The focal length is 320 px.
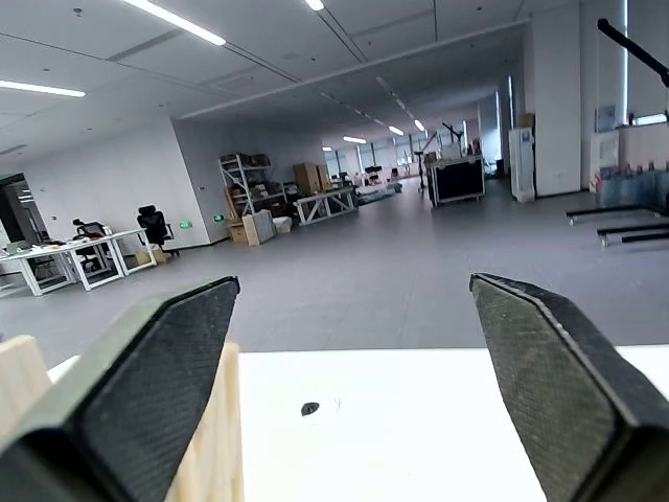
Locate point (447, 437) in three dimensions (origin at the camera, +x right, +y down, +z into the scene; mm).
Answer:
(116, 192, 360)

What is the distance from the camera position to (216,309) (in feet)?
0.30

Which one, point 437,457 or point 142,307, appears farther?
point 437,457

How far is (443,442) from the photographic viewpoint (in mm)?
355

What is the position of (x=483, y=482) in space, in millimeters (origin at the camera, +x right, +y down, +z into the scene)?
(132, 206, 304)

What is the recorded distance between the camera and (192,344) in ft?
0.25

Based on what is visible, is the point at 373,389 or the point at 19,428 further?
the point at 373,389

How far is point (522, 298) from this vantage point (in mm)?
74

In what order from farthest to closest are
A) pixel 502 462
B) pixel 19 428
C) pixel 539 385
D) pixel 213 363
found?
pixel 502 462, pixel 213 363, pixel 539 385, pixel 19 428

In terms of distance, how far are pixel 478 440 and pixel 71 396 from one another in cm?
39.0

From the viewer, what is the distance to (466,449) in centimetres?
34.1

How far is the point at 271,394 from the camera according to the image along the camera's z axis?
0.49 m

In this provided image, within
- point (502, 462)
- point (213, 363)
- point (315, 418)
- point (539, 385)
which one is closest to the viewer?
point (539, 385)

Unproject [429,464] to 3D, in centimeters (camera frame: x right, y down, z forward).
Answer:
(8.8, 20.7, 33.3)

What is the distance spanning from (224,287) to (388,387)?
0.41 m

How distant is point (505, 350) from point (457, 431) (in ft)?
1.11

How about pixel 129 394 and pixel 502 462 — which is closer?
pixel 129 394

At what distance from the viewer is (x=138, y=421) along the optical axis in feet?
0.20

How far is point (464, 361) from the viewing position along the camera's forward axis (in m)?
0.48

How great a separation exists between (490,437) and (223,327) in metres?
0.36

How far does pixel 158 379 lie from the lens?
0.217 feet

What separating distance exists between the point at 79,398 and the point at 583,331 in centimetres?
9.1
